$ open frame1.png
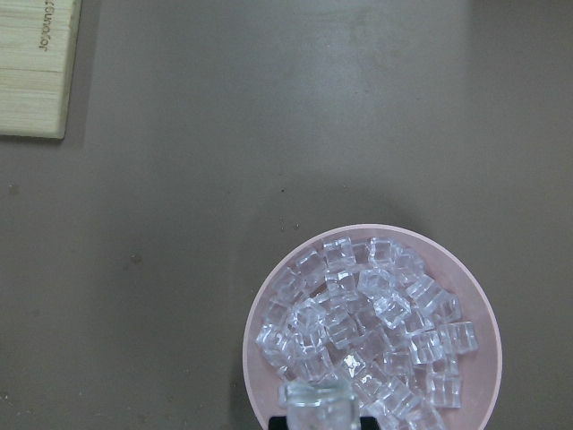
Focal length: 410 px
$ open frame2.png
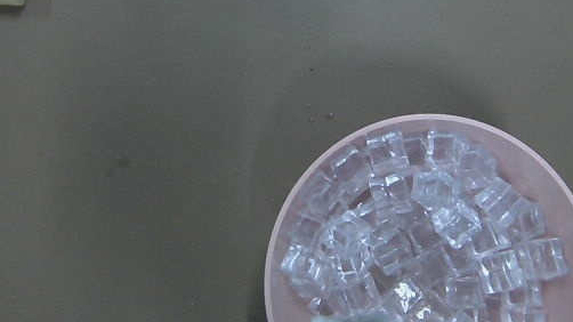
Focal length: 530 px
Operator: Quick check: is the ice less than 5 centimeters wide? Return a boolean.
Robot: True
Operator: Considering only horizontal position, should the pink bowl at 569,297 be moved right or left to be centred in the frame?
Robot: Left.
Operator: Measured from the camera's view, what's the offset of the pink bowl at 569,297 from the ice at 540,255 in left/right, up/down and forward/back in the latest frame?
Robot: Right: 1.2 centimeters / down: 2.2 centimeters / back: 1.4 centimeters.
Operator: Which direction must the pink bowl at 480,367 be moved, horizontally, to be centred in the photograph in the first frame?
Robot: Left.
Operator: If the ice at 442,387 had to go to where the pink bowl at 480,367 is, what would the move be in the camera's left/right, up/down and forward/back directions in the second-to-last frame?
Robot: Right: 2.5 centimeters / up: 2.1 centimeters / back: 1.2 centimeters.
